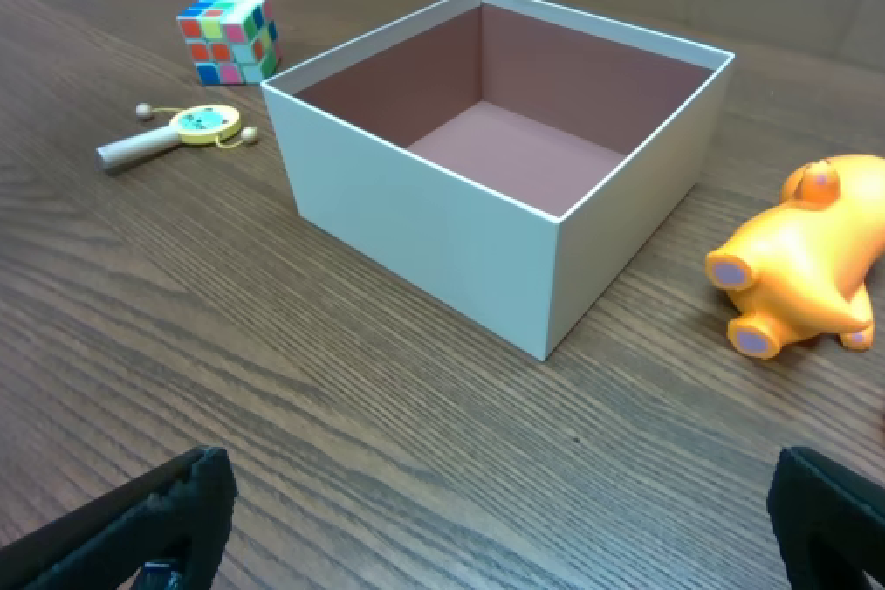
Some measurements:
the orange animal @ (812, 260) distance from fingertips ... 0.22 m
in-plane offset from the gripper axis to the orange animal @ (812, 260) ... 0.14 m to the right, then 0.03 m down
